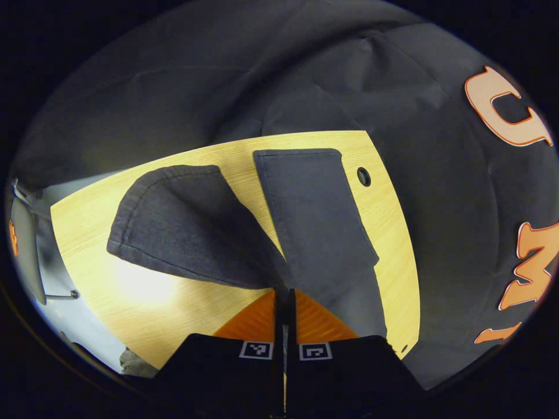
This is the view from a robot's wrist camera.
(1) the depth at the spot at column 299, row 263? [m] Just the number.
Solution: 0.30
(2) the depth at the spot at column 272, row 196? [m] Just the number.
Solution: 0.31
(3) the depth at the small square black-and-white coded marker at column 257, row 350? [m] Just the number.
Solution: 0.06
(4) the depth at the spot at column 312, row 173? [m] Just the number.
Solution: 0.36
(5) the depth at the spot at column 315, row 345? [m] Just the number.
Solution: 0.06
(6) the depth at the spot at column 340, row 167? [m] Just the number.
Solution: 0.41
